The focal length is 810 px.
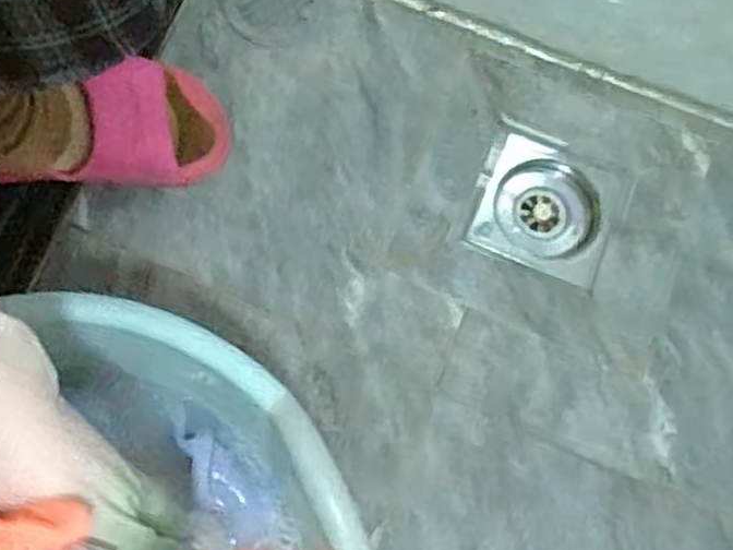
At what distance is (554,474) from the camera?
1.959ft

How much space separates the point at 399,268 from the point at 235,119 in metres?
0.170

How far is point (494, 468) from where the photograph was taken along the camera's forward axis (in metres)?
0.593

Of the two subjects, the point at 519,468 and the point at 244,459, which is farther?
the point at 519,468

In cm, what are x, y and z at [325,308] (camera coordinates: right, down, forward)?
(-3.3, 2.3, 59.8)

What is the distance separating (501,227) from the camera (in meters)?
0.648

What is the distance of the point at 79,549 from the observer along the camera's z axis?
1.070 feet

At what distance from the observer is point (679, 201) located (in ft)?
2.160

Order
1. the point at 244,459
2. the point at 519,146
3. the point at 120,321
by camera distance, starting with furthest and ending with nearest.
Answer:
the point at 519,146 > the point at 244,459 > the point at 120,321

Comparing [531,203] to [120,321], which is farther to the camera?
[531,203]

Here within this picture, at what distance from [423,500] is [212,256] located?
22.5cm

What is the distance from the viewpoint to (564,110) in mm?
657

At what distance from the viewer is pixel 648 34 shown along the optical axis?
61.0cm

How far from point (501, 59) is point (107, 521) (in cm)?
47.1

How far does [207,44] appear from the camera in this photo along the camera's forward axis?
629 millimetres

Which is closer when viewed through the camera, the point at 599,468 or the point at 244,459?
the point at 244,459

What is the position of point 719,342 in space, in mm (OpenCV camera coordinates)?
(242, 45, 629)

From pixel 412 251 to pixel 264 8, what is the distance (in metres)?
0.227

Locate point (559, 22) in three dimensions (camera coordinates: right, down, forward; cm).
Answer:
(13.9, -18.9, 63.0)

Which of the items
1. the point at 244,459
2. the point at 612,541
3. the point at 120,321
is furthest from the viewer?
the point at 612,541

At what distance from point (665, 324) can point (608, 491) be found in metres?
0.126

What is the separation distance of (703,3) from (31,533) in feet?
1.694

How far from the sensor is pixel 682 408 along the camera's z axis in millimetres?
615
